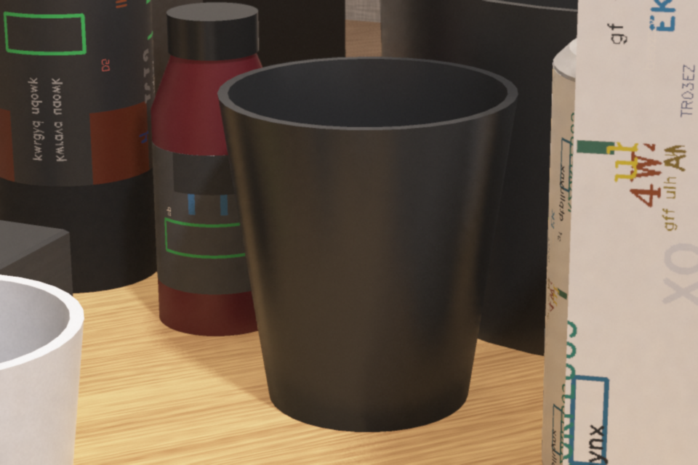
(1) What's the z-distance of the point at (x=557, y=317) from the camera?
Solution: 496 millimetres.
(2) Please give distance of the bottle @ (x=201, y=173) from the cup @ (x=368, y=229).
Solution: 102 millimetres.
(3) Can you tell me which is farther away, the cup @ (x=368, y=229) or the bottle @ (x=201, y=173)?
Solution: The bottle.
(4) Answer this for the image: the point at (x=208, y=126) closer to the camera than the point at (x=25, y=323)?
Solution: No.
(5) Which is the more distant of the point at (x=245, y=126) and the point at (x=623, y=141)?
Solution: The point at (x=245, y=126).
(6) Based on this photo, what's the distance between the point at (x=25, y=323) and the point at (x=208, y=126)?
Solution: 179 millimetres.
